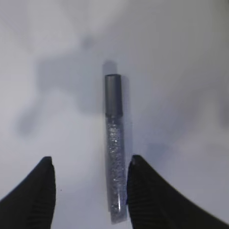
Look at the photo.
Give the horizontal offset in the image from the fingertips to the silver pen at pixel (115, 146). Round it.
2 cm right.
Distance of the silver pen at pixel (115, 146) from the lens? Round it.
19 cm.
